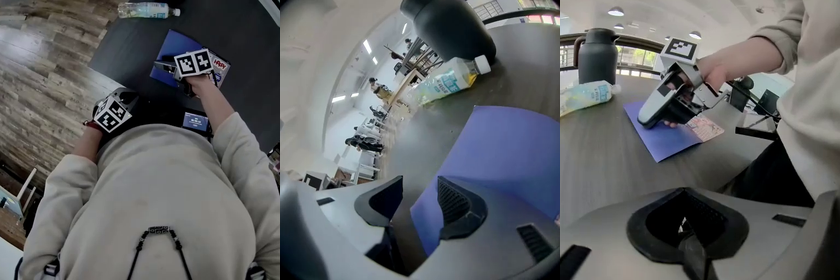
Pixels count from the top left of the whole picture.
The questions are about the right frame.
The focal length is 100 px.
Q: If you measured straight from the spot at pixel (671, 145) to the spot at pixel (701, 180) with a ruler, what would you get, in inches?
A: 3.6 in
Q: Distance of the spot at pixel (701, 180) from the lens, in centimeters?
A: 18.2 cm
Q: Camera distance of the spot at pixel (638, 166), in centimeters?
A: 14.3 cm
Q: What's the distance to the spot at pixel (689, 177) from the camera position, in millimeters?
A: 177 mm
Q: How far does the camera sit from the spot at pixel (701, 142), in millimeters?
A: 271 mm
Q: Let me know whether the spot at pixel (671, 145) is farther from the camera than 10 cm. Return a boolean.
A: True
